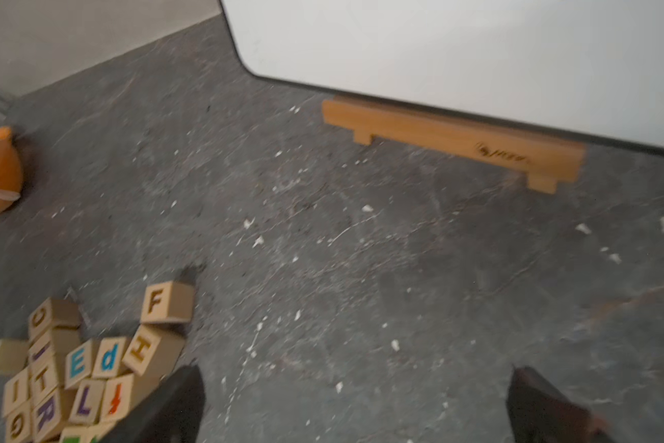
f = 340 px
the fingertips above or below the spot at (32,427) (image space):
above
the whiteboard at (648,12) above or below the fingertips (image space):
above
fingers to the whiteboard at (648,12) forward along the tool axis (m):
0.111
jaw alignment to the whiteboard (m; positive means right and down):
(+0.129, -0.084)
